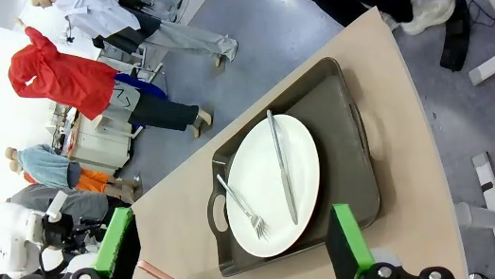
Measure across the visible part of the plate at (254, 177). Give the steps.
Physical size ≈ 25.4 cm
Edges: (266, 256), (280, 114)
Size in pixels = sqrt((280 - 266)^2 + (256 - 114)^2) = 143 px
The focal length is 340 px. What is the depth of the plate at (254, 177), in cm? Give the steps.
Depth = focal length * physical size / size in pixels = 340 * 25.4 / 143 = 60.4 cm
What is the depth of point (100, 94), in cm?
244.9
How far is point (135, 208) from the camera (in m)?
1.253
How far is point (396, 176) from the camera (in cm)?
43.0
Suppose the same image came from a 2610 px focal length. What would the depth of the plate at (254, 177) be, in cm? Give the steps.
Depth = focal length * physical size / size in pixels = 2610 * 25.4 / 143 = 463.6 cm
